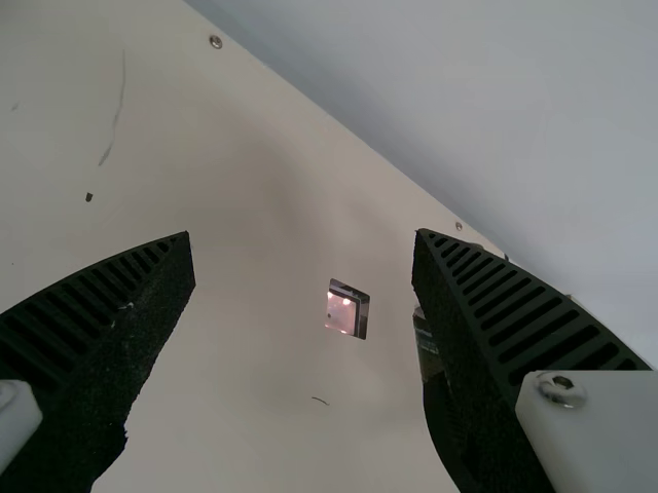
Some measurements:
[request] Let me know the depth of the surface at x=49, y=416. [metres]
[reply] 0.064 metres
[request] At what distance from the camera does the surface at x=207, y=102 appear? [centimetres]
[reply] 37.5 centimetres
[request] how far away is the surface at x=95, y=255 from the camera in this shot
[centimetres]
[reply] 27.7 centimetres
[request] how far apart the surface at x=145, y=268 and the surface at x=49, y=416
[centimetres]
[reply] 4.8 centimetres
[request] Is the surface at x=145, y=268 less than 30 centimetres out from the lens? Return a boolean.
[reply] true
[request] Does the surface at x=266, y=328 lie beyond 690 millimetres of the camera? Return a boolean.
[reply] false
